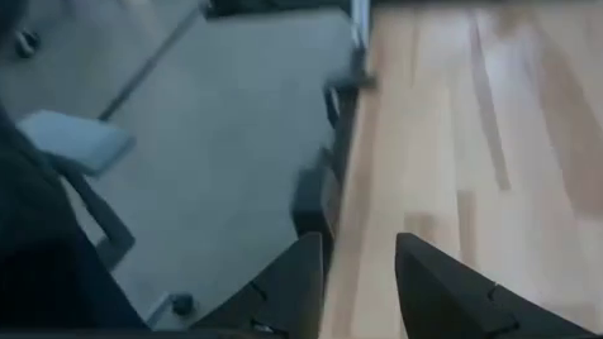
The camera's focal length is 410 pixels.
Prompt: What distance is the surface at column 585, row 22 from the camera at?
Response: about 1.7ft

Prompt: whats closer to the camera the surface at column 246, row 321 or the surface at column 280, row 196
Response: the surface at column 246, row 321

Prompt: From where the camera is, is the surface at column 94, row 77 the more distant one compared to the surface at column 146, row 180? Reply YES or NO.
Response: YES

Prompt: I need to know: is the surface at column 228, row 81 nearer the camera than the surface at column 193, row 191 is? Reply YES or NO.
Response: NO

